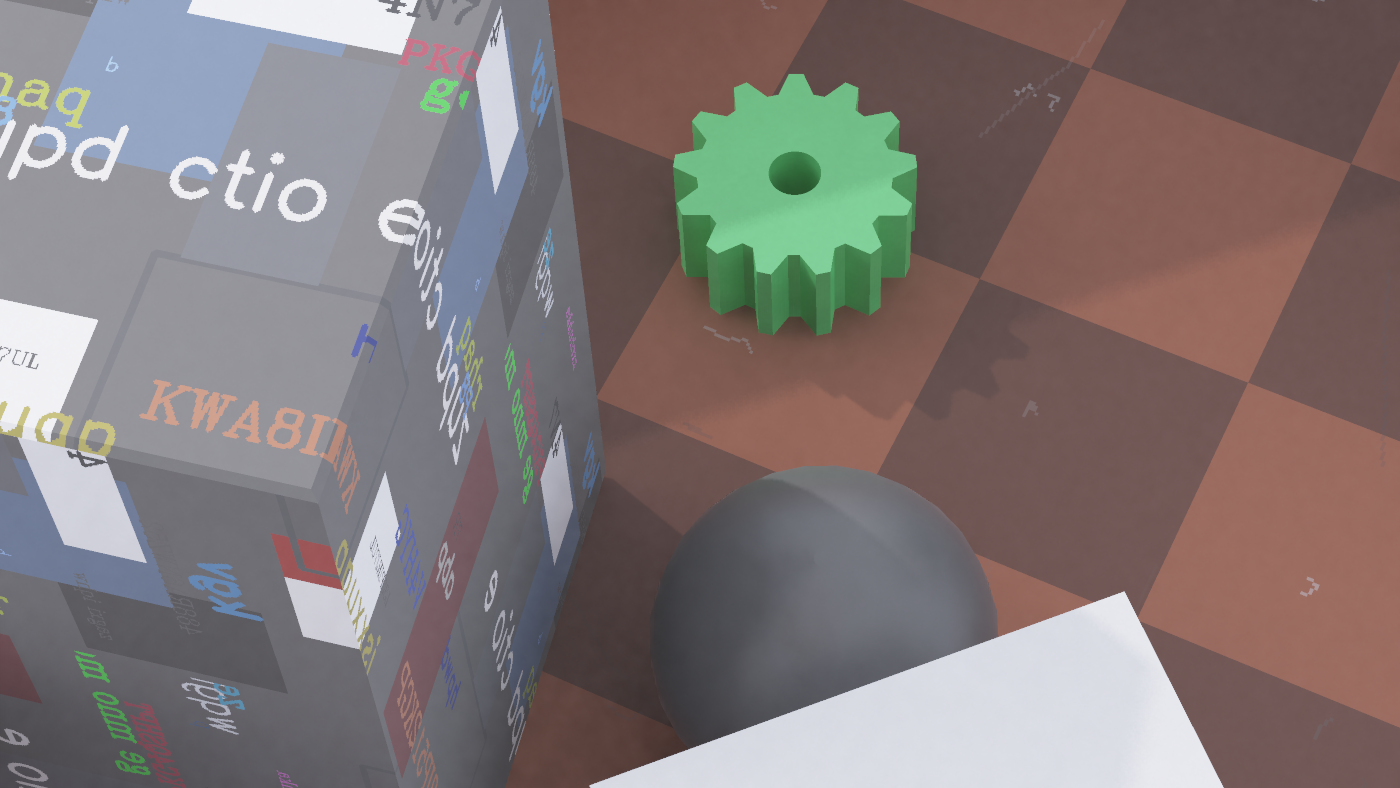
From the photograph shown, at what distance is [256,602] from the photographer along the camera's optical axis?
0.299 m

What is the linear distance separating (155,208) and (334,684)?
1.97 inches

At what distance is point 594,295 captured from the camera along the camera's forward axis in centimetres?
41.9

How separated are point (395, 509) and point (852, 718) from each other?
0.172 ft

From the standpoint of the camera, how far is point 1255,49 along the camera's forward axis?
435 millimetres

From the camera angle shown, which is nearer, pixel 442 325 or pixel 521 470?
pixel 442 325

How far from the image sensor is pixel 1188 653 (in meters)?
0.390

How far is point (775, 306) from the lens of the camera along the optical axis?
0.410 m

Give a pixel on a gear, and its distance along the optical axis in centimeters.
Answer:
(795, 205), 40.7 centimeters

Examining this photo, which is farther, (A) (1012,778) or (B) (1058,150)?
(B) (1058,150)

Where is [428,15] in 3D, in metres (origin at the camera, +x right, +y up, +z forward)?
(-0.025, 0.035, 0.303)

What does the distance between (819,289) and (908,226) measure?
1.5 cm

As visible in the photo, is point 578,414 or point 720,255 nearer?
point 578,414

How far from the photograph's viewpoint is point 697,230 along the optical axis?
16.15 inches

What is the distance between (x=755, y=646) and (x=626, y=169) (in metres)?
0.097

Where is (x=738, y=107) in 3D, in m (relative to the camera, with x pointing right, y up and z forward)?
(0.005, 0.037, 0.415)

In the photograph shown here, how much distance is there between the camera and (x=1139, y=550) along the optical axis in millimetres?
397

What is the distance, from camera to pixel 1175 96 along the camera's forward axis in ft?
1.416
